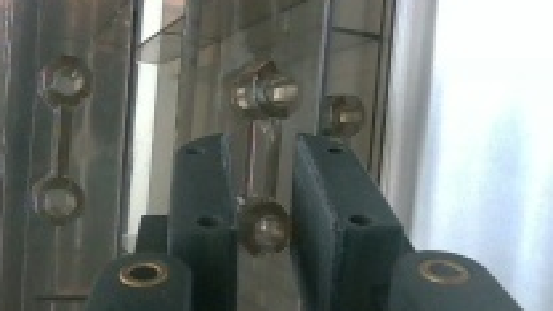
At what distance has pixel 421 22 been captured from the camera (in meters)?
0.155

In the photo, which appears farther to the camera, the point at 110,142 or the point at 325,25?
the point at 325,25

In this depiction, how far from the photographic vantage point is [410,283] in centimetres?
7.3

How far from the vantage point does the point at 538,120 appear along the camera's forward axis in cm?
12.1

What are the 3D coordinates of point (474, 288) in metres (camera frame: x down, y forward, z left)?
(0.017, 0.073, -0.024)

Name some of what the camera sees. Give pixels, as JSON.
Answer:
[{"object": "small bar handle", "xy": [261, 160]}]

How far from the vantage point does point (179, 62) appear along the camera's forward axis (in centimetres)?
12.9

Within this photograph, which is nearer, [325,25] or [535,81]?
[535,81]

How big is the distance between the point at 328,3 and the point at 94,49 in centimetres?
5.7

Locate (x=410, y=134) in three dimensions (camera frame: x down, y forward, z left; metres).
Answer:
(-0.005, 0.155, -0.035)

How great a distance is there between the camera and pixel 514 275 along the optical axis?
0.401 ft

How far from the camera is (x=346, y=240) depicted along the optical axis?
0.081m

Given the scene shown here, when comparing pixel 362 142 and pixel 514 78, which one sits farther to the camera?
pixel 362 142

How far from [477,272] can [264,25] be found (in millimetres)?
82

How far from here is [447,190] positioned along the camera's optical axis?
0.463 feet

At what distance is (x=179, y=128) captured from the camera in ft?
0.421

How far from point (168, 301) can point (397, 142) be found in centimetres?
10.5

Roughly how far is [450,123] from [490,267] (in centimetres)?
3.5
